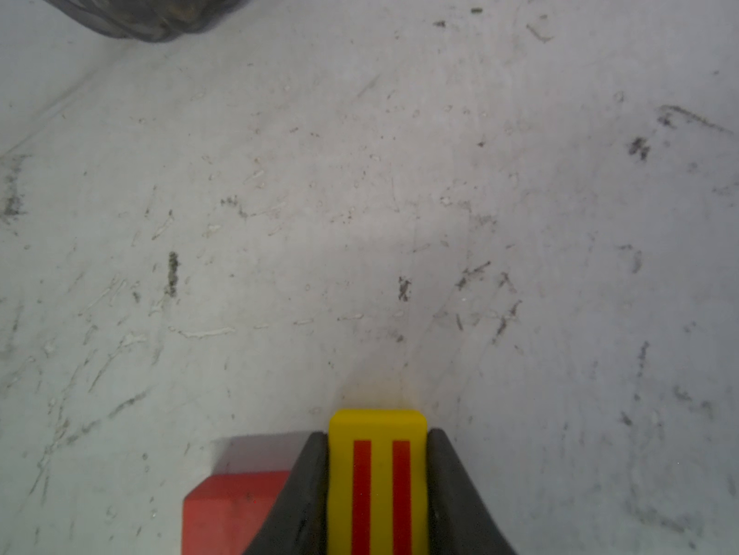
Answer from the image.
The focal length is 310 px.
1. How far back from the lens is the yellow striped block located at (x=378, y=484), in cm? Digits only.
8.6
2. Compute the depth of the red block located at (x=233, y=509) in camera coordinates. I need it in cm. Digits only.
9.1
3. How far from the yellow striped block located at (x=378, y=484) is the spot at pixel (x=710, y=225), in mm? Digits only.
134
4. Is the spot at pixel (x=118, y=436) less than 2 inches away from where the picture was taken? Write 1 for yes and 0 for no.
0
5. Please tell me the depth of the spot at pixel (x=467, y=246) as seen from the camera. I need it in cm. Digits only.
10.9
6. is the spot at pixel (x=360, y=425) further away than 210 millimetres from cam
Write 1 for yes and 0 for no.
0
